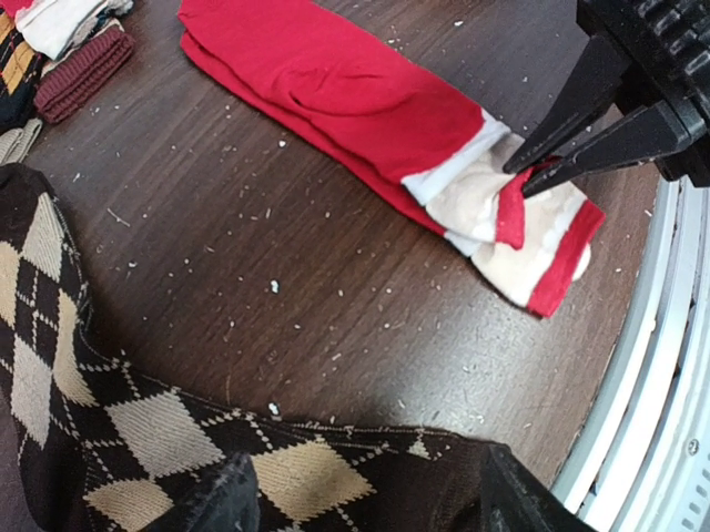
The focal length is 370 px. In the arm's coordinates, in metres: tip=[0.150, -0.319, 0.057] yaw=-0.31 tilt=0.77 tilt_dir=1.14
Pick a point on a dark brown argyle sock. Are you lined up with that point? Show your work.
Dark brown argyle sock: at (114, 443)
Where the gripper would land if lowered vertically: (358, 450)
Error right in the image ≈ -0.099 m
Error up in the image ≈ -0.006 m
Image right, in the arm's axes = (cos(yaw), sin(yaw)) = (cos(-0.31), sin(-0.31)) = (0.952, -0.305)
Image up, in the arm's axes = (-sin(yaw), cos(yaw)) = (0.305, 0.952)
Move = error right × image right + error up × image up = -0.099 × (0.952, -0.305) + (-0.006) × (0.305, 0.952) = (-0.096, 0.024) m
Target = tip + move = (0.150, -0.319) + (-0.096, 0.024) = (0.054, -0.295) m
Length of the move = √((-0.096)² + 0.024²) = 0.099 m
Lined up (within 0.02 m)? 0.099 ≥ 0.02, so no
